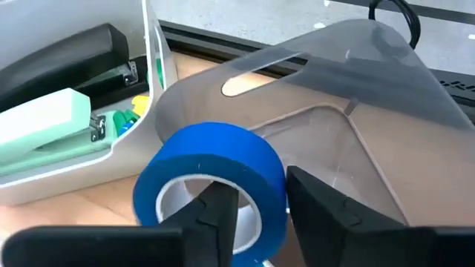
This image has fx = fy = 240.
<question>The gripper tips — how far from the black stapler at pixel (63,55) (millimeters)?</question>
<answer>182 mm away.</answer>
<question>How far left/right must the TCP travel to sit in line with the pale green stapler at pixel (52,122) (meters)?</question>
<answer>Probably 0.14 m to the left.</answer>
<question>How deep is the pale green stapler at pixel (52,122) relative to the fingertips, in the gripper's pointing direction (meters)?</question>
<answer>The pale green stapler at pixel (52,122) is 0.07 m ahead.</answer>
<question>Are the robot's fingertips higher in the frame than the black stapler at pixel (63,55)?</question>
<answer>No.</answer>
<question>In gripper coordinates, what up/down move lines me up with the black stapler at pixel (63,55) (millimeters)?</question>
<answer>The up/down move of the end effector in its own frame that lines it up with the black stapler at pixel (63,55) is 49 mm up.</answer>
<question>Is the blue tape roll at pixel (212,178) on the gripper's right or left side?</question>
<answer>For the blue tape roll at pixel (212,178), it's left.</answer>
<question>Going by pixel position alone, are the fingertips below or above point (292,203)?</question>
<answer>In the image, the fingertips are above point (292,203).</answer>
